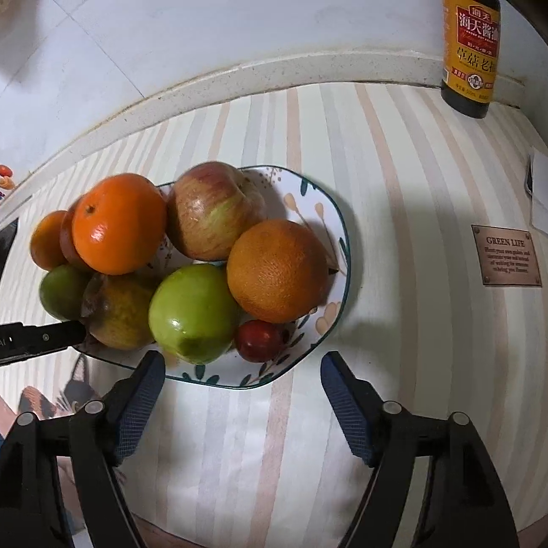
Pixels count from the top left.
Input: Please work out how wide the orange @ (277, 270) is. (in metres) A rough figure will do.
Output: About 0.05m
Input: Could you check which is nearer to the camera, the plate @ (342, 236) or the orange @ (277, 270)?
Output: The orange
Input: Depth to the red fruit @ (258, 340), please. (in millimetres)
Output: About 139mm
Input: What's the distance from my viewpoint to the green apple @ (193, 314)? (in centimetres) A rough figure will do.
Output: About 13cm
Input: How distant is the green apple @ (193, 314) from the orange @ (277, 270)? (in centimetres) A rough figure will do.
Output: About 5cm
